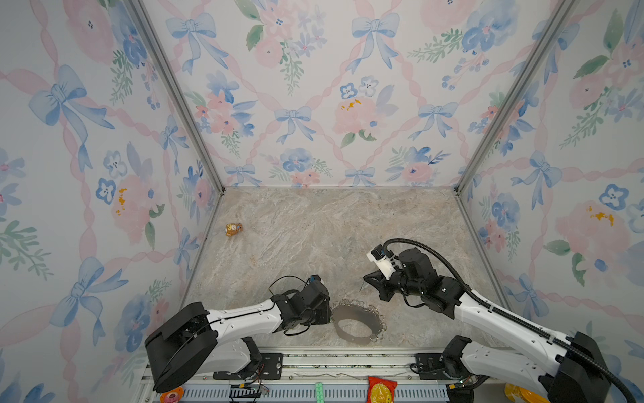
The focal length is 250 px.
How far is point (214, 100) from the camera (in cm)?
92.9
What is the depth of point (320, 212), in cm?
114.7
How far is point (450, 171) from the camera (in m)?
1.197
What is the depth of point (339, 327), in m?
0.832
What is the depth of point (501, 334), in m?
0.489
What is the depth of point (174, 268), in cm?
90.0
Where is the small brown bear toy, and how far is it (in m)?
(231, 229), 1.037 m
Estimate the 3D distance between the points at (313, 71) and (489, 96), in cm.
64.7
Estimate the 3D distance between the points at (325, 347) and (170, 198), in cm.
72.7
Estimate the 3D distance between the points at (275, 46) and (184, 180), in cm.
58.7
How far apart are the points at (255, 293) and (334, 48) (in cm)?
87.6
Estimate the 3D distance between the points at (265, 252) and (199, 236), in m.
0.322
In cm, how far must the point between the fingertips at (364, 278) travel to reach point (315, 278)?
15.6
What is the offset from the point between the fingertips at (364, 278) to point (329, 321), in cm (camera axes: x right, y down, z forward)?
-11.0, 11.7, -4.0
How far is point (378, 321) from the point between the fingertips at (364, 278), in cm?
17.7
